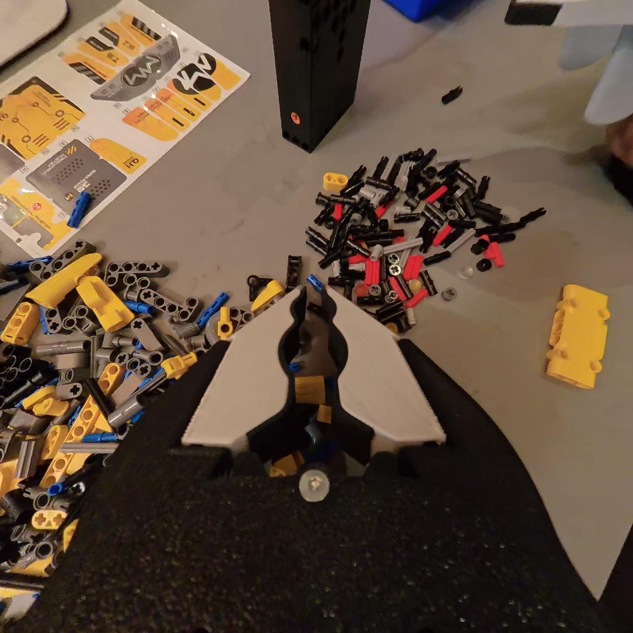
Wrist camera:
Identify the one closer to the camera: the sticker sheet at (103, 103) or the tower at (315, 68). Reply in plain English. -> The tower is closer.
How far is the small blue pin at (314, 283) from the tower at (315, 68)? Round it. Reply in plain English. -> About 11 cm apart.
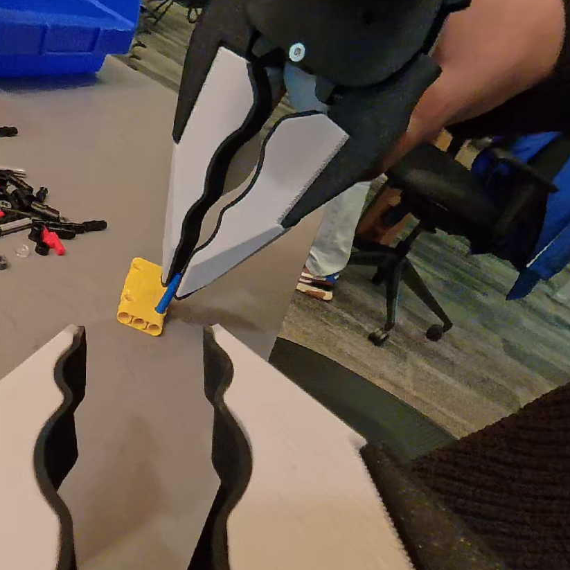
Identify the one closer to the camera: the spot at (226, 404) or the spot at (27, 473). Reply in plain English. -> The spot at (27, 473) is closer.
How far is the spot at (344, 394) from the yellow block at (142, 296)? Round it. Reply in plain English. -> About 21 cm apart.
